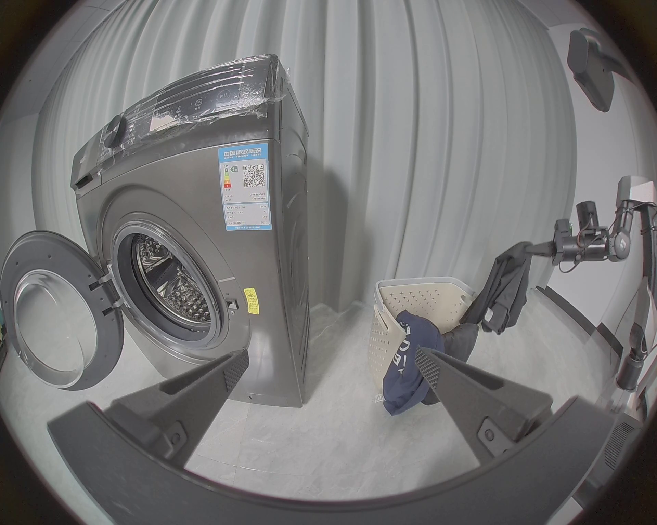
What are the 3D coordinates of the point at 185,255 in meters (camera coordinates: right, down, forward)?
(-0.242, -0.013, 0.249)

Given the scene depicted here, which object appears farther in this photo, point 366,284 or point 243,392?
point 366,284

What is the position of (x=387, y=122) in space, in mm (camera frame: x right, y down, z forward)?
(252, -603, 615)

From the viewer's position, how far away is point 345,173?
666mm

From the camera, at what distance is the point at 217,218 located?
220 millimetres

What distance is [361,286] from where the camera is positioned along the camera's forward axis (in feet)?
3.284

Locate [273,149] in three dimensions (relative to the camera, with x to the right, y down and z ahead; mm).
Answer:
(-68, -139, 190)

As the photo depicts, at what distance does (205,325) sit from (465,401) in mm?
552

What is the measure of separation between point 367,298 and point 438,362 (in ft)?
3.163

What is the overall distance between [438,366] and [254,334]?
0.330m

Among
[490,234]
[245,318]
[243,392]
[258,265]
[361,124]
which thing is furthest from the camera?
[490,234]

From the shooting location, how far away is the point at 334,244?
830mm

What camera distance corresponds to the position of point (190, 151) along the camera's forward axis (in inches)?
6.90

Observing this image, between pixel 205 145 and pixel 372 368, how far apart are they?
799 mm

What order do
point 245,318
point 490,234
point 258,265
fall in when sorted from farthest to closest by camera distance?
point 490,234 → point 245,318 → point 258,265

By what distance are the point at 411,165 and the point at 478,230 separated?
572 millimetres

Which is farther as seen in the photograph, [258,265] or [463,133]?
[463,133]

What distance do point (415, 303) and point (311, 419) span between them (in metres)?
0.578

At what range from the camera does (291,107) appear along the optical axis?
0.226 metres

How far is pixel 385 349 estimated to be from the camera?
0.499 m

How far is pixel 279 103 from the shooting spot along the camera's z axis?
0.171 meters

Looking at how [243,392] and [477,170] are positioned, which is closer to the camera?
[243,392]

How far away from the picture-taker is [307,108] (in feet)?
1.805
